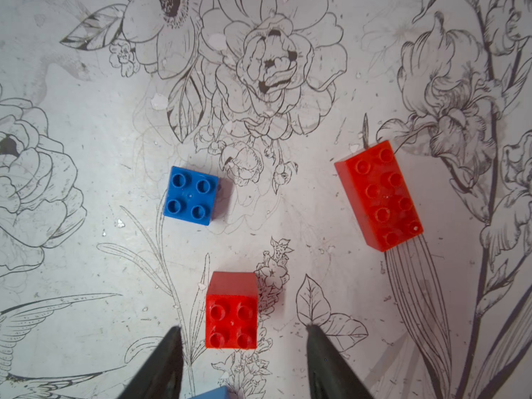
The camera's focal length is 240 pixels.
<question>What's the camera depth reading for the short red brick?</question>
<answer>roughly 142 mm</answer>
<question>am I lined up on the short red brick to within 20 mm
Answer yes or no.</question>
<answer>no</answer>
